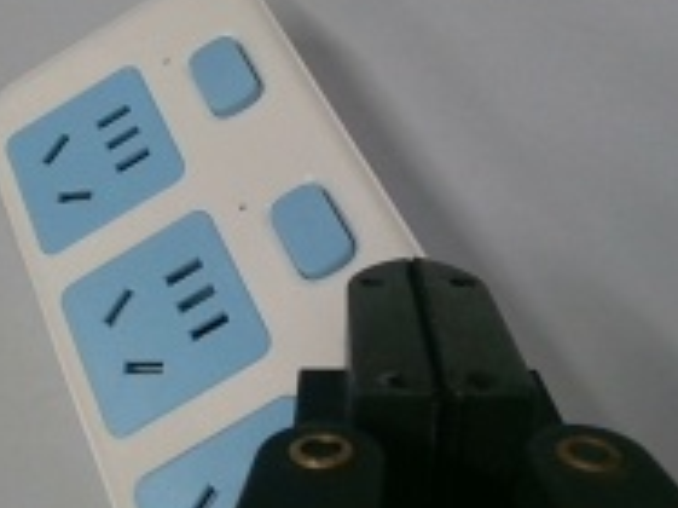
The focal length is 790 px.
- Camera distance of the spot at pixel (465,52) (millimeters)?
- 187 mm
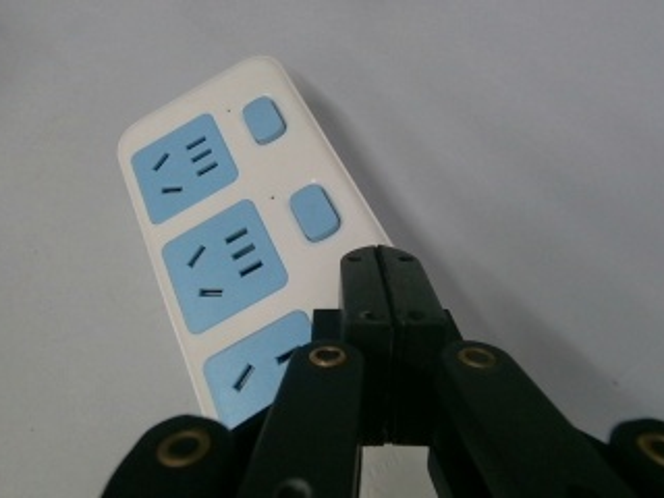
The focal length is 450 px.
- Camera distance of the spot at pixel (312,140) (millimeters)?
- 148 mm
